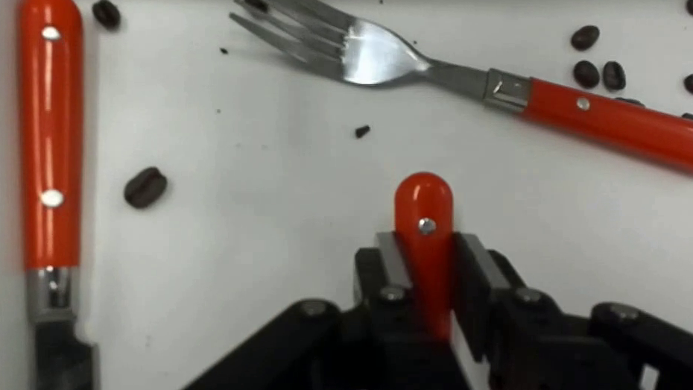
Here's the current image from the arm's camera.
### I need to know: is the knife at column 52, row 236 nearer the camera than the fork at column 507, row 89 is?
Yes.

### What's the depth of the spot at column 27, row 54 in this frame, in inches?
Approximately 6.2in.

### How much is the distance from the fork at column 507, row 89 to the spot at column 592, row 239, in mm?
Approximately 63mm.

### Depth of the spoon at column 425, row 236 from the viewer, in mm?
Approximately 163mm.

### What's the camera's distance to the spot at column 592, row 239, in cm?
Approximately 20.2cm.

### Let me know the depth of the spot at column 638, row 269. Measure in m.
Approximately 0.204m.

